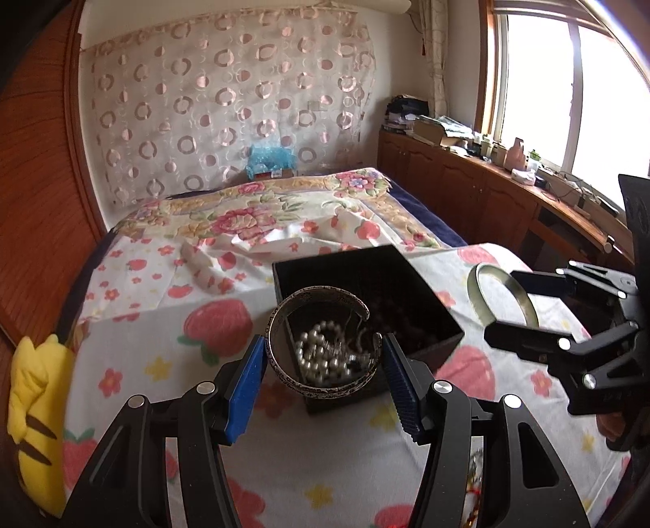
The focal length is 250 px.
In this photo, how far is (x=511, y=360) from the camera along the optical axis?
0.205m

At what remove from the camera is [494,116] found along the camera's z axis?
130.2 centimetres

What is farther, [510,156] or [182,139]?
[182,139]

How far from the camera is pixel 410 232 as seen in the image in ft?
3.074

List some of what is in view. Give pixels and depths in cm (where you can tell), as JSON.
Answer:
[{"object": "open black box", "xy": [341, 255], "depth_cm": 24.1}, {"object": "yellow plush toy", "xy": [33, 406]}, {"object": "pale green jade bangle", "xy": [471, 291]}, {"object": "silver cuff bracelet", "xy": [325, 390]}, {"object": "pearl necklace", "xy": [321, 353]}]

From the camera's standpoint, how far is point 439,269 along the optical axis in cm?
32.0

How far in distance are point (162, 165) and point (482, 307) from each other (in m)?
2.080

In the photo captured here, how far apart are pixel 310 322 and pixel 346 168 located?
2.059 m

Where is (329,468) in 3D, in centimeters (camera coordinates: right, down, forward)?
(0.4, 13.9, 14.2)

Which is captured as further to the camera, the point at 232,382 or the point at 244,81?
the point at 244,81

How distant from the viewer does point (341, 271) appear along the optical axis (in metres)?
0.248

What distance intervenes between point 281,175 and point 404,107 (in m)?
1.155

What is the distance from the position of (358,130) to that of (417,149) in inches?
22.03

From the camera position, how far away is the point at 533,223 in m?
0.926

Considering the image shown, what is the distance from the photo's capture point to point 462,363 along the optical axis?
20.9 centimetres

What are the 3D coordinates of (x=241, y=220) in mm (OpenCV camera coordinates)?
(-344, -231, 983)

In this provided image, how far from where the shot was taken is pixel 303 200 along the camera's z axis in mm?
1128

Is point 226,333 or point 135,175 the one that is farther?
point 135,175
